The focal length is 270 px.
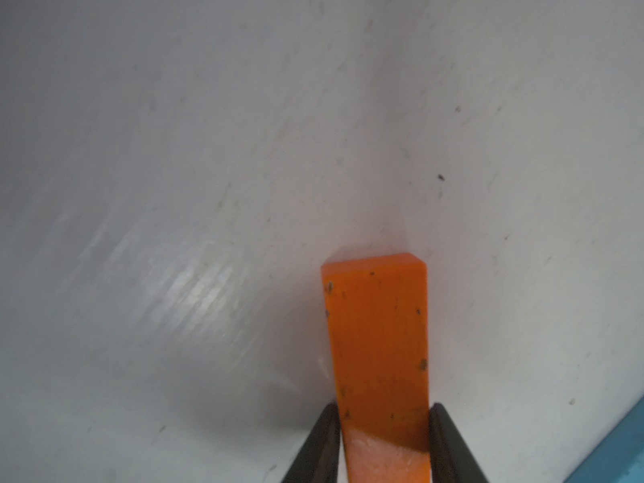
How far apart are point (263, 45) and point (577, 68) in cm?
9.3

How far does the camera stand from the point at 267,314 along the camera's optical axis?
0.085 m

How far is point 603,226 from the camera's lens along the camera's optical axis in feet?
0.281

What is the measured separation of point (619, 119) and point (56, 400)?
0.190m

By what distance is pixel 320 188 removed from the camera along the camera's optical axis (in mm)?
78

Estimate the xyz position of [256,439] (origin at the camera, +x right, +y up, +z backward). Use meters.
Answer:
(-0.022, -0.063, -0.094)

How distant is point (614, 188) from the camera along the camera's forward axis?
0.083m

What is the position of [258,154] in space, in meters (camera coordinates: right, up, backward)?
(-0.016, 0.021, -0.076)

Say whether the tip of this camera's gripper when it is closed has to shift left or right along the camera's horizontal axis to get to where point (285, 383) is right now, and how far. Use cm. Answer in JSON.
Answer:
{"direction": "left", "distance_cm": 2.8}

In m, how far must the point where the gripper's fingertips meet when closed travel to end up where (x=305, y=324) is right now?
0.037

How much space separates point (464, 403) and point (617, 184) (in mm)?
97

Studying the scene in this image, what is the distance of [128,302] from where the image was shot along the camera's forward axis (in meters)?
0.081

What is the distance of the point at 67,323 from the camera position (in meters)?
0.081

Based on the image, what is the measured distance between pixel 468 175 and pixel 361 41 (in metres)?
0.047

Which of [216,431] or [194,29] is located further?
[216,431]

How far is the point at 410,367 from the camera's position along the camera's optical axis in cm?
7.2

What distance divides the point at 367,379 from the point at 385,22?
9.0 centimetres

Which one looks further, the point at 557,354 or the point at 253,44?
the point at 557,354

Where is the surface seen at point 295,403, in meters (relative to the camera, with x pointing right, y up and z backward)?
(-0.008, -0.052, -0.092)

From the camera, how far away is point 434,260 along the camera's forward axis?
0.085 metres

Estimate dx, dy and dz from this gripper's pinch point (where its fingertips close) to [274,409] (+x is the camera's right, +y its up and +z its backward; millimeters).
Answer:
(-32, 3, -1)

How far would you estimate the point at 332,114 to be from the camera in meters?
0.075

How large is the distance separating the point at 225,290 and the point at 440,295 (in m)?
0.068

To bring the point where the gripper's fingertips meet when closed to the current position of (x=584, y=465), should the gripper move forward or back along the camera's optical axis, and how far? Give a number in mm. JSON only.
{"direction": "forward", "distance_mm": 20}
